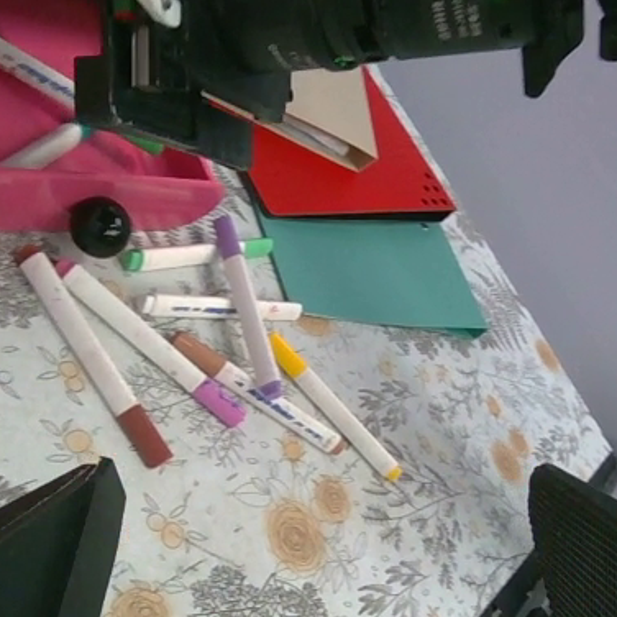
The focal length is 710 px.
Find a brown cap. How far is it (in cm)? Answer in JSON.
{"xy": [202, 356], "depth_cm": 38.3}
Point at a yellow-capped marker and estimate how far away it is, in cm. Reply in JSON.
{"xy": [294, 366], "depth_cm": 43.6}
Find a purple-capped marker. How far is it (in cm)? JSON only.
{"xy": [227, 238], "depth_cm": 42.8}
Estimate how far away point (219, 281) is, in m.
0.437
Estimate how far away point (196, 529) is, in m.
0.337
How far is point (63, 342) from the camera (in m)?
0.335
